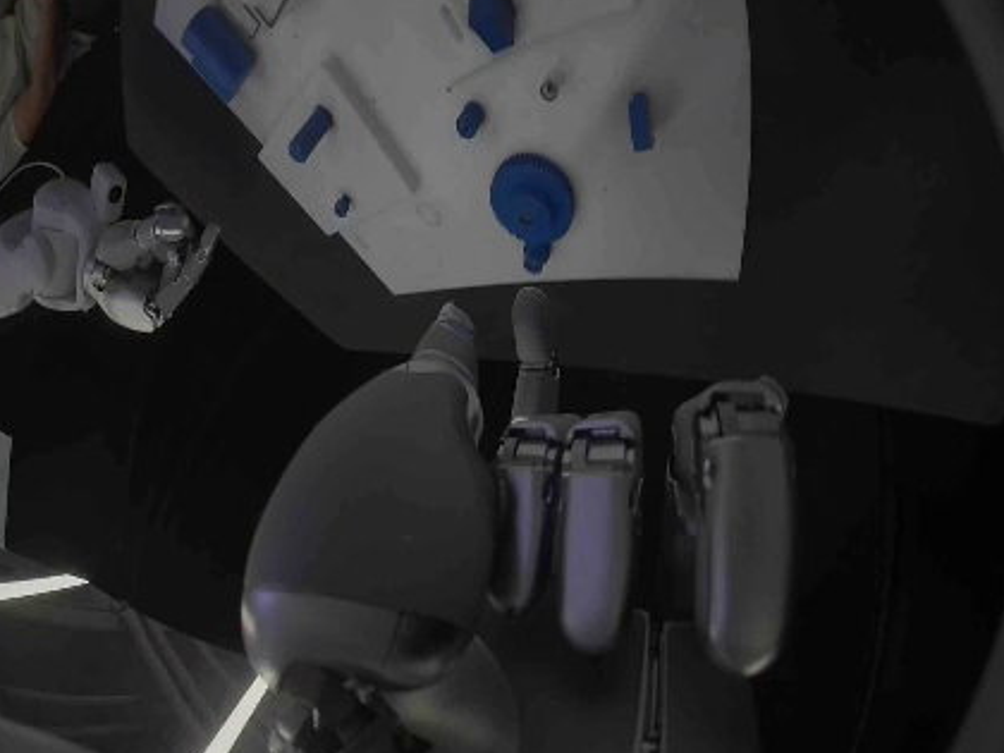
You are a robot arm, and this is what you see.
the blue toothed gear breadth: 51mm.
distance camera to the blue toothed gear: 195mm.
